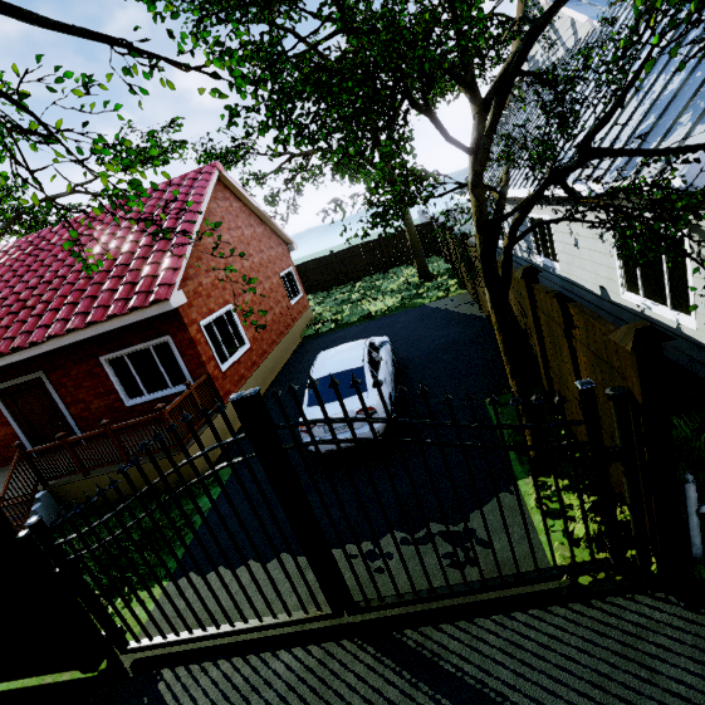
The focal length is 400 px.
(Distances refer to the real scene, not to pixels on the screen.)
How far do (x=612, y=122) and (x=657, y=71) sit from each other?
31.5 inches

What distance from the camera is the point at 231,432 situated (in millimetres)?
3986

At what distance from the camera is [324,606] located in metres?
4.99

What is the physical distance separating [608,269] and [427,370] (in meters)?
4.42

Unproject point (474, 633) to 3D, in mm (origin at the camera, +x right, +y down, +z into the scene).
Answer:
(1235, 2816, 4081)

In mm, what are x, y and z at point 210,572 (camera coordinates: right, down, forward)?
(-2082, 3242, 6180)

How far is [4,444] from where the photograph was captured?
11.6 meters

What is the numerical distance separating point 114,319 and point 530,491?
8894 millimetres

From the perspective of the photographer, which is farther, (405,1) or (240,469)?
(240,469)

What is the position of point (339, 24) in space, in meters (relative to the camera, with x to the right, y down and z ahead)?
(-0.09, -2.41, 2.88)

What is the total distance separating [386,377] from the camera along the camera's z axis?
331 inches

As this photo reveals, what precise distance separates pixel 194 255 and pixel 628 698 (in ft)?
36.9

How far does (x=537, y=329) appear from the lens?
19.9ft

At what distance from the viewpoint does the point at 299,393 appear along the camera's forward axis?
11394 mm

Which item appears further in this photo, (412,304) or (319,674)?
(412,304)

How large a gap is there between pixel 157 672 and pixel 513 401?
5.24m

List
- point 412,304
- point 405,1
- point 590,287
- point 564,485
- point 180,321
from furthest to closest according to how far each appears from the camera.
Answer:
point 412,304 > point 180,321 > point 590,287 > point 564,485 > point 405,1

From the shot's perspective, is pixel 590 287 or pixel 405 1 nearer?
pixel 405 1

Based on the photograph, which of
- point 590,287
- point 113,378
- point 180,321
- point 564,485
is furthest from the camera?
point 113,378

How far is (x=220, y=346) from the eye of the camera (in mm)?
10890

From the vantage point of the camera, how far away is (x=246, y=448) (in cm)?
940

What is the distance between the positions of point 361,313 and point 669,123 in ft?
42.4

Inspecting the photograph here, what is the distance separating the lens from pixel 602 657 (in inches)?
138
